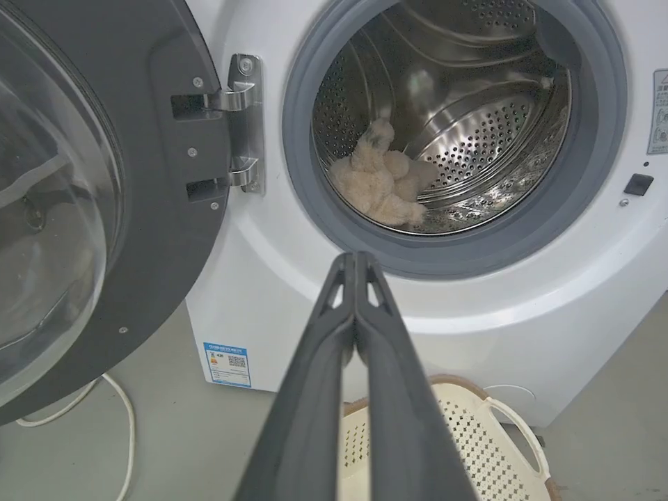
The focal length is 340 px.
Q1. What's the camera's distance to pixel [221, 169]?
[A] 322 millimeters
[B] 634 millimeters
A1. A

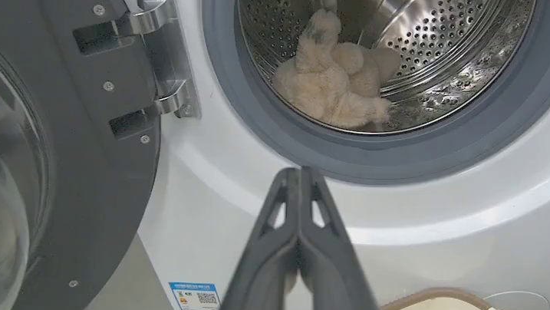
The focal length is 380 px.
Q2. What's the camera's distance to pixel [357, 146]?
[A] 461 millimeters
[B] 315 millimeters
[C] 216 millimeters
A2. A

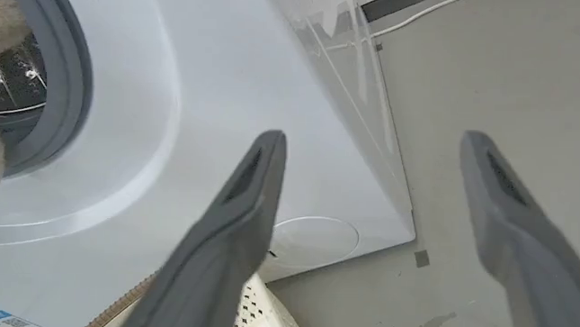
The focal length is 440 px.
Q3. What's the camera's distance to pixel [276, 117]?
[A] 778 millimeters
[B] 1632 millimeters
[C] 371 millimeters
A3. C

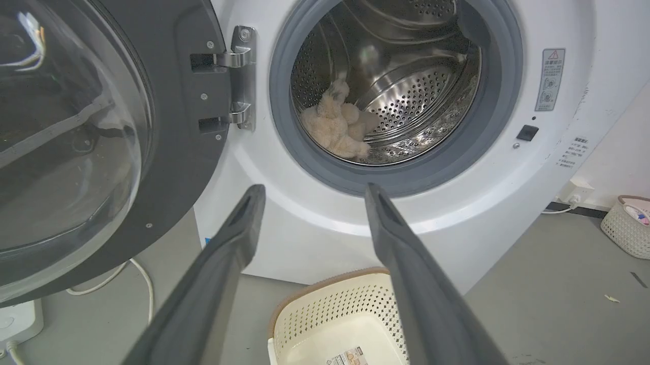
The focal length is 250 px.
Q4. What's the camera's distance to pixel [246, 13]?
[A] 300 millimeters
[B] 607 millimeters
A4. A

